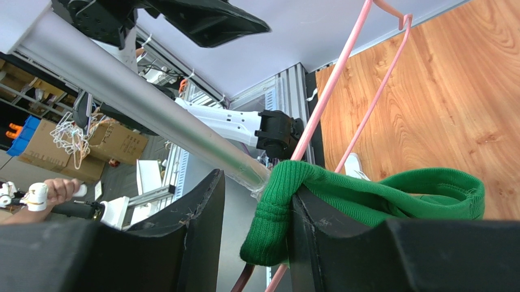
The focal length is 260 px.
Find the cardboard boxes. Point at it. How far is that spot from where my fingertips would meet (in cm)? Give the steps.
Where the fingertips would meet: pixel (255, 175), depth ≈ 14.9 cm
Cardboard boxes: pixel (119, 144), depth ≈ 290.8 cm
Forward = object depth - fingertip depth = 290.8 - 14.9 = 275.9 cm
Right of the fingertips ≈ -152.8 cm
Down from the fingertips ≈ -1.8 cm
Straight-line distance = √(forward² + right² + down²) = √(275.9² + (-152.8)² + (-1.8)²) = 315.4 cm
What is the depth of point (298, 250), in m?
0.10
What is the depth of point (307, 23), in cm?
69.4
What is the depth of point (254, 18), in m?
0.21
